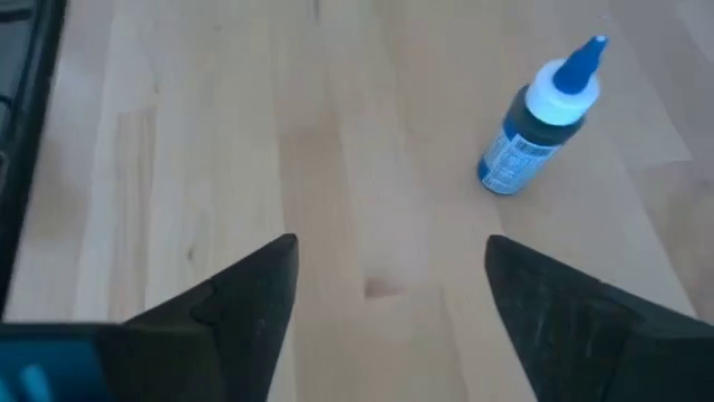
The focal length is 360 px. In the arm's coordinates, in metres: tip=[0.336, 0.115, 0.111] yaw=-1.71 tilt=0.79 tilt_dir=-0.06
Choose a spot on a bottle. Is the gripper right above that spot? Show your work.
Bottle: pixel (536, 123)
Spot straight below the gripper: (390, 313)
Error right in the image ≈ 0.074 m
Error up in the image ≈ 0.078 m
Image right, in the arm's axes = (cos(yaw), sin(yaw)) = (cos(-1.71), sin(-1.71)) = (-0.139, -0.990)
Image up, in the arm's axes = (-sin(yaw), cos(yaw)) = (0.990, -0.139)
Move = error right · image right + error up · image up = 0.074 · (-0.139, -0.990) + 0.078 · (0.990, -0.139) = (0.067, -0.084) m
Target = tip + move = (0.336, 0.115) + (0.067, -0.084) = (0.403, 0.031) m
Distance to move = √(0.067² + (-0.084)²) = 0.107 m
Lined up (within 0.02 m)? 0.107 ≥ 0.02, so no
